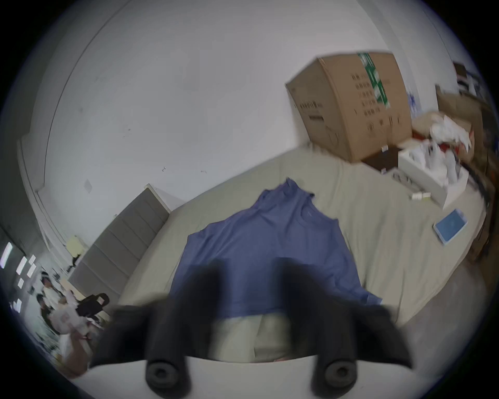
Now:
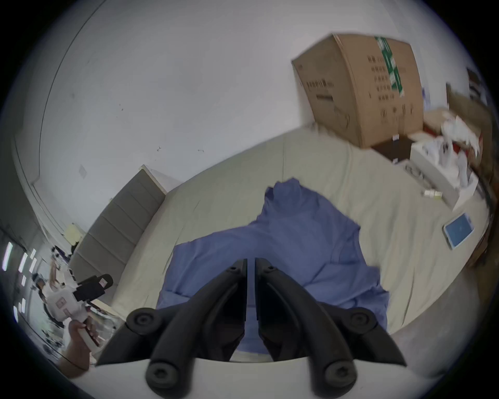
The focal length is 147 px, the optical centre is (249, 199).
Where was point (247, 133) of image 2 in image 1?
[247, 154]
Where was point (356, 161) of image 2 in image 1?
[346, 174]
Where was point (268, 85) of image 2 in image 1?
[265, 109]
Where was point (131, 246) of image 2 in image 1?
[136, 261]
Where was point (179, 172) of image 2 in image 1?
[183, 191]
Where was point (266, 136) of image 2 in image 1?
[264, 157]
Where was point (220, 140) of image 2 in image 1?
[222, 162]
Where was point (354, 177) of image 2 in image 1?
[345, 188]
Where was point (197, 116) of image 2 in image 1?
[201, 139]
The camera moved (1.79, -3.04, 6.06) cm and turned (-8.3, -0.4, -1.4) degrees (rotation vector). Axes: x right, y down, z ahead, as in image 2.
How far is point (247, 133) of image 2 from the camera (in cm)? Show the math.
Same point in image 1: (247, 154)
Lens distortion: small
Without the rotation = (247, 154) rotated by (8.3, 0.4, 1.4) degrees = (249, 129)
Shift in y = 129 - 133 = -4 px, too small to triangulate
Depth by eye: about 104.4 cm
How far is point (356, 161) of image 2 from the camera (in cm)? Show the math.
Same point in image 1: (346, 174)
Lens distortion: too large to triangulate
Depth by eye: about 46.4 cm
